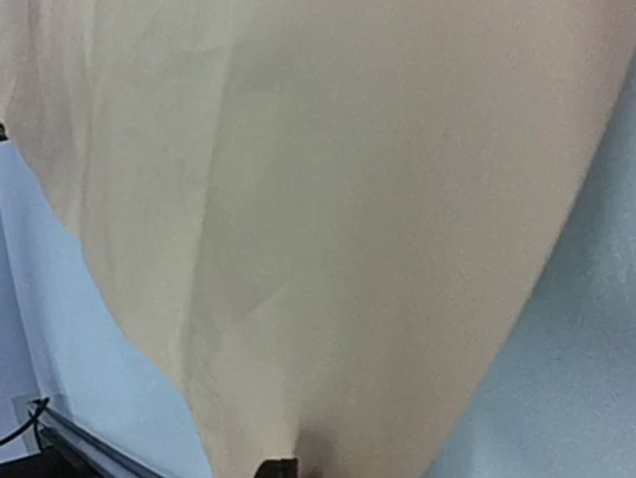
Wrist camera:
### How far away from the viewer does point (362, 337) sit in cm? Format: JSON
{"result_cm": 12.7}

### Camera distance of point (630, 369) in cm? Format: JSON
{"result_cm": 8.3}

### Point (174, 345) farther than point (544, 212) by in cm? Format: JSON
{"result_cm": 12.5}

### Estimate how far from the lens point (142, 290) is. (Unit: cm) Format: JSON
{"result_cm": 23.0}

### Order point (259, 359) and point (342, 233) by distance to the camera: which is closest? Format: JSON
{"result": "point (342, 233)"}

